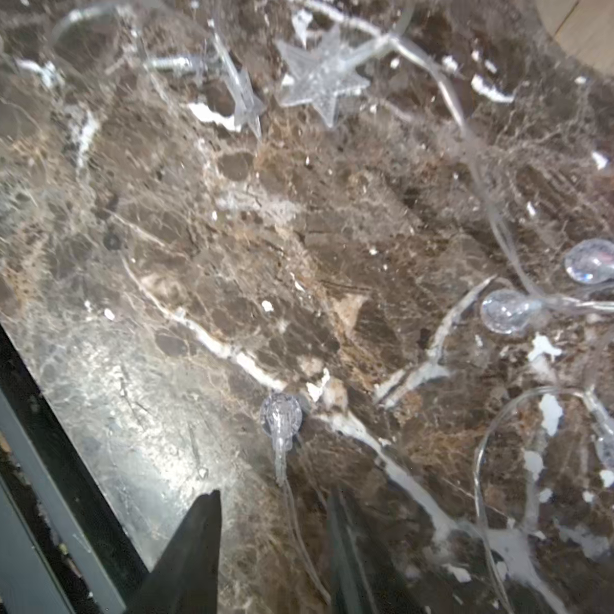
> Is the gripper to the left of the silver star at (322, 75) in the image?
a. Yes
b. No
a
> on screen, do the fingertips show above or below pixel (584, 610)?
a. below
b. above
b
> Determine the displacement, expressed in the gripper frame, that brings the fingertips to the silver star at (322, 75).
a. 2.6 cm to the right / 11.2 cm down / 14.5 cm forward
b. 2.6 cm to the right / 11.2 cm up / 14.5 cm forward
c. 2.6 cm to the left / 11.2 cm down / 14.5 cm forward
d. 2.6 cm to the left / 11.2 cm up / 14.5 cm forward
b
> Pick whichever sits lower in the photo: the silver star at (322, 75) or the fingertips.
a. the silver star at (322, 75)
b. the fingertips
b
